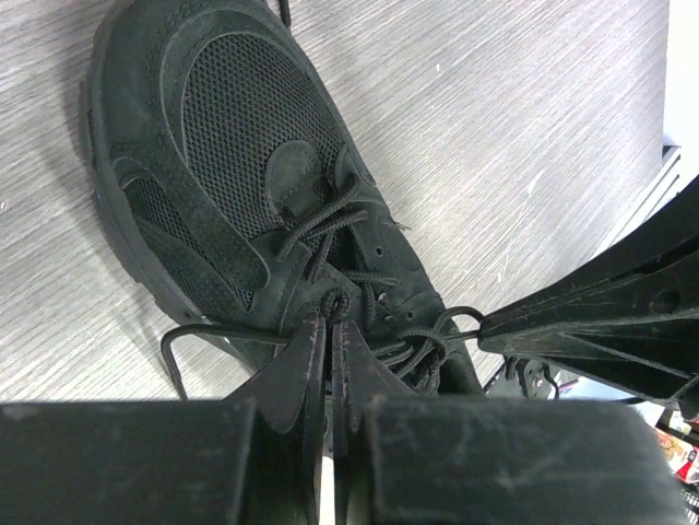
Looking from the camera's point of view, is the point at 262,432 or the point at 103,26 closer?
the point at 262,432

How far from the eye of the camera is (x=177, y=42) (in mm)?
142

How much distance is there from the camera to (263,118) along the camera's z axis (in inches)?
6.22

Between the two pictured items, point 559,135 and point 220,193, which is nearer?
point 220,193

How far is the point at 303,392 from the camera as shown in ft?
0.270

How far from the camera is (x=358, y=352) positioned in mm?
105

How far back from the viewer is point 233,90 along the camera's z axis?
0.153m

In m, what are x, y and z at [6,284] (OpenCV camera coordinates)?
(-0.133, 0.009, 0.177)

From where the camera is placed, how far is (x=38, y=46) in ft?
0.545

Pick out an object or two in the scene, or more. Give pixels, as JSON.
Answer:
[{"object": "black lace", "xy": [339, 306]}]

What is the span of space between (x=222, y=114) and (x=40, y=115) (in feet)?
0.251

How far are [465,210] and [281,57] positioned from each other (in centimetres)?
23.0

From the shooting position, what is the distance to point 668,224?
16.7 centimetres

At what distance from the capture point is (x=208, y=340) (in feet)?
0.739

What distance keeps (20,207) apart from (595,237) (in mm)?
543

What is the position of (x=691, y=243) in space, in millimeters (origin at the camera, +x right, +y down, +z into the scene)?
(114, -6, 160)

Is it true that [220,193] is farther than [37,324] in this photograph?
No

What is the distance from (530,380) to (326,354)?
1.445ft
